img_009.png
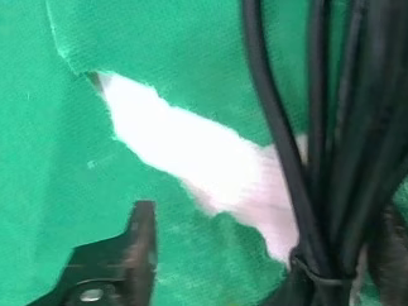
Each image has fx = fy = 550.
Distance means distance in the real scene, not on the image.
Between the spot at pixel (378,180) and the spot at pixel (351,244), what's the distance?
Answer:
2.1 centimetres.
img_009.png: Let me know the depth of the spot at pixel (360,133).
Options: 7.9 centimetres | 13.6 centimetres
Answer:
13.6 centimetres
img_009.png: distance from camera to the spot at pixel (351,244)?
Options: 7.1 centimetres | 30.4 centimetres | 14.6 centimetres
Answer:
14.6 centimetres
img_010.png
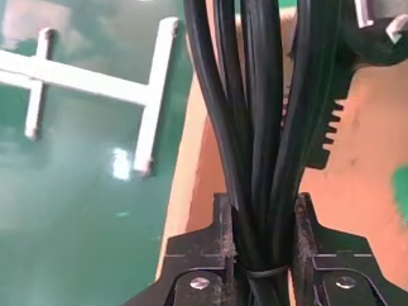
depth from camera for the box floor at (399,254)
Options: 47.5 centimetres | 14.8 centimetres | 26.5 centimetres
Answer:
26.5 centimetres
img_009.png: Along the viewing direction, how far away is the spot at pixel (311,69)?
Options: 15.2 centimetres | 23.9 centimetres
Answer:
15.2 centimetres
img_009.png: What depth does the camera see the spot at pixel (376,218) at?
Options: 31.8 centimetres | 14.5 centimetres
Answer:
14.5 centimetres
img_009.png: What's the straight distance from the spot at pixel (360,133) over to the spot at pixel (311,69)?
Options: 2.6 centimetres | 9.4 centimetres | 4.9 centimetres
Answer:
2.6 centimetres
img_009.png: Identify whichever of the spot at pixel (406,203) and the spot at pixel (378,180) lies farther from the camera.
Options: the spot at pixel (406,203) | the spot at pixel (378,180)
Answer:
the spot at pixel (406,203)
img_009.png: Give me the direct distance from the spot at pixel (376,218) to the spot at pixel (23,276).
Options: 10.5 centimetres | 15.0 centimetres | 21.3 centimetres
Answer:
15.0 centimetres
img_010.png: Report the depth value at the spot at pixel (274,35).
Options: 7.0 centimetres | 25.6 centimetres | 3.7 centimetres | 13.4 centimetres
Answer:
13.4 centimetres
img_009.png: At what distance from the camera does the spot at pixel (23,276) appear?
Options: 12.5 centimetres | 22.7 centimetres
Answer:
22.7 centimetres
